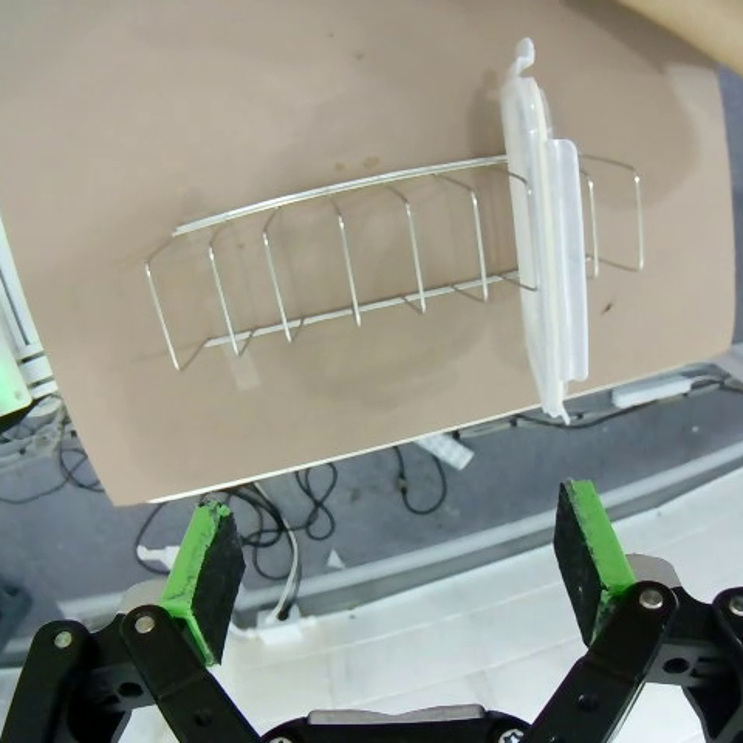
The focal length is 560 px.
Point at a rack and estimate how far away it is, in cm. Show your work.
Pixel: (477, 287)
Edges: (325, 185), (357, 326)
Size in pixels = √((357 - 325)² + (326 - 185)²) = 145 px
Actual size ≈ 10.9 cm
Depth = focal length · actual size / size in pixels = 560 · 10.9 / 145 = 42.1 cm
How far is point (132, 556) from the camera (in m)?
1.64
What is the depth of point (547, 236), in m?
0.28
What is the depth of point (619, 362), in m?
0.47
